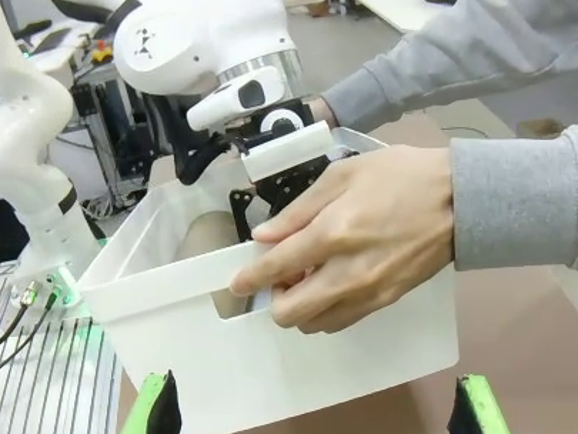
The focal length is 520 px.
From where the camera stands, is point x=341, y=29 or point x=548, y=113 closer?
point x=548, y=113

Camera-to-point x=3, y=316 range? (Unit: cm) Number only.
91.1

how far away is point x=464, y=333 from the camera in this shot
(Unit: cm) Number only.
60.5

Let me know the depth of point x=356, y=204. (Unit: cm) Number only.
28.1

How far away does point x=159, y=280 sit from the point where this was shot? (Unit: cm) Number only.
34.4

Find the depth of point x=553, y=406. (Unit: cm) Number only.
50.0

